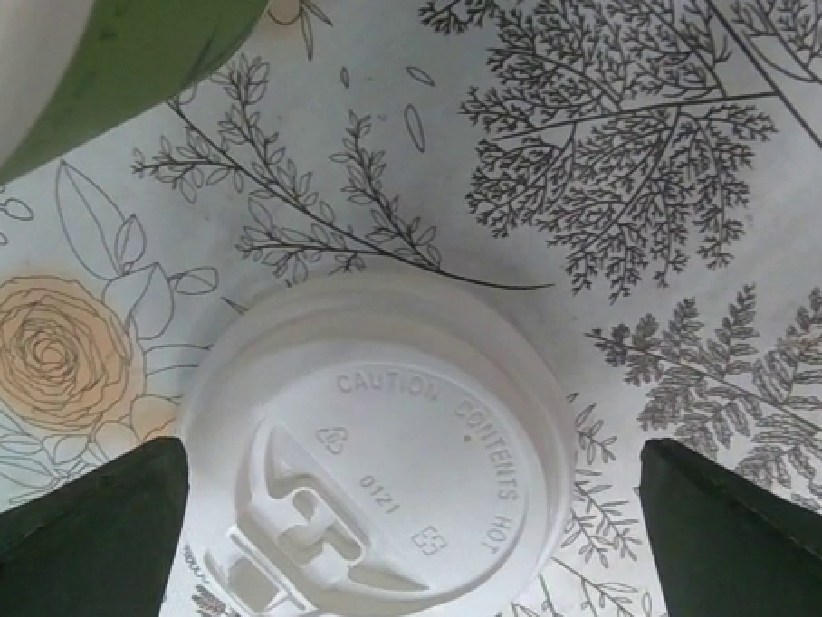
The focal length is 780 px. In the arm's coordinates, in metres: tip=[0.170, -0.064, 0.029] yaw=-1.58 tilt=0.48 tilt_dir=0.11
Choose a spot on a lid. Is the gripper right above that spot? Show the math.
Lid: pixel (379, 431)
Where the gripper would land: (415, 412)
Gap right in the image ≈ -0.007 m
Gap up in the image ≈ -0.005 m
Image right, in the arm's axes = (cos(yaw), sin(yaw)) = (cos(-1.58), sin(-1.58)) = (-0.009, -1.000)
Image up, in the arm's axes = (-sin(yaw), cos(yaw)) = (1.000, -0.009)
Move = gap right × image right + gap up × image up = -0.007 × (-0.009, -1.000) + (-0.005) × (1.000, -0.009) = (-0.005, 0.007) m
Goal = tip + move = (0.170, -0.064) + (-0.005, 0.007) = (0.165, -0.057) m
Distance to move = √((-0.005)² + 0.007²) = 0.009 m
Lined up (within 0.02 m)? 0.009 < 0.02, so yes
